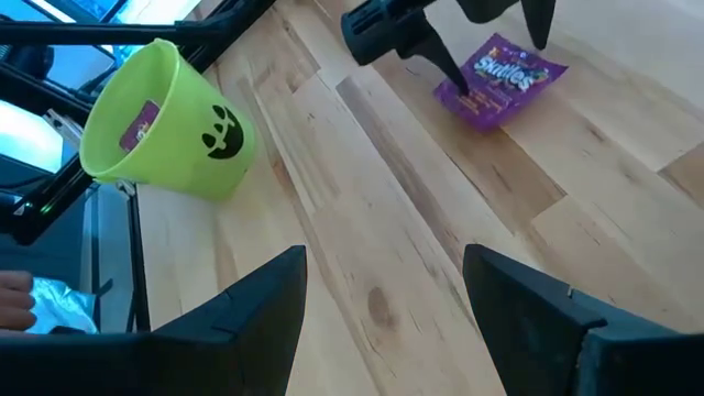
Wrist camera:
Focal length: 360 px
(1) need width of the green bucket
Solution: 4.7in
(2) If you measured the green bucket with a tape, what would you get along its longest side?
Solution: 6.6in
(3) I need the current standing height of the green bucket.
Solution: 4.5in
